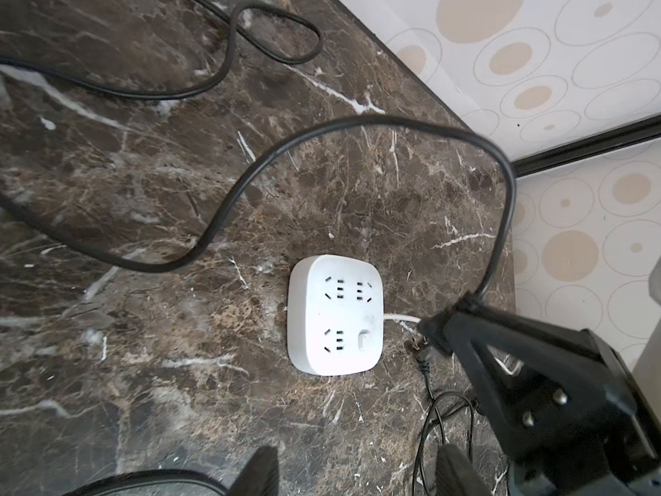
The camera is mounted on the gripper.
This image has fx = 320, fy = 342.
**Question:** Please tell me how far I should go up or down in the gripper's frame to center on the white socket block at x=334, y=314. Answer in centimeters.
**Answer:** Shift 5.9cm down.

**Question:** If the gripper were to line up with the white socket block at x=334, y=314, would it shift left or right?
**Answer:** That's left.

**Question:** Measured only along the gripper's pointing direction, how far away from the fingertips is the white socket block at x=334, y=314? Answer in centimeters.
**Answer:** 17.1cm or so.

